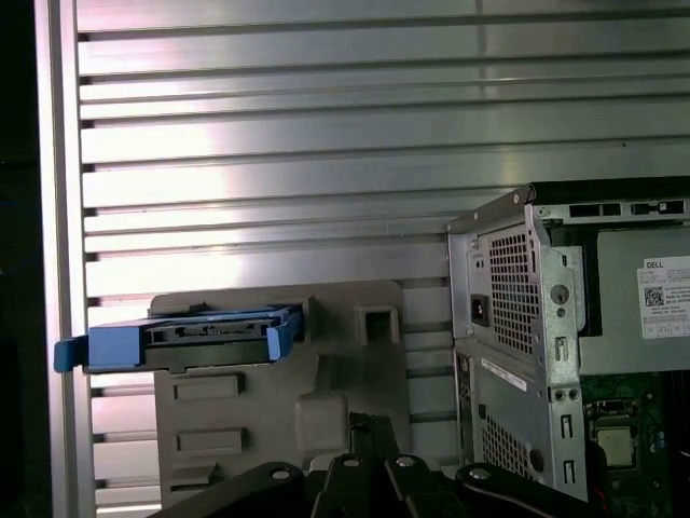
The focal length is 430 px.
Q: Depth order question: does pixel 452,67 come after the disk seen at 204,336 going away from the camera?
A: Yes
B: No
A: A
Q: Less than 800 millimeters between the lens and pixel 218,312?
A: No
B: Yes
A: B
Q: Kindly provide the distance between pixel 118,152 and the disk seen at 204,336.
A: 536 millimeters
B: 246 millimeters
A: B
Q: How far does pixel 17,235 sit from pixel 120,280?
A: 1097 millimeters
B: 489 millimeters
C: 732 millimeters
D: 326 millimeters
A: A
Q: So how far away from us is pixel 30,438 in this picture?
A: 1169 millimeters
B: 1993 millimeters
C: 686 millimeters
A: A
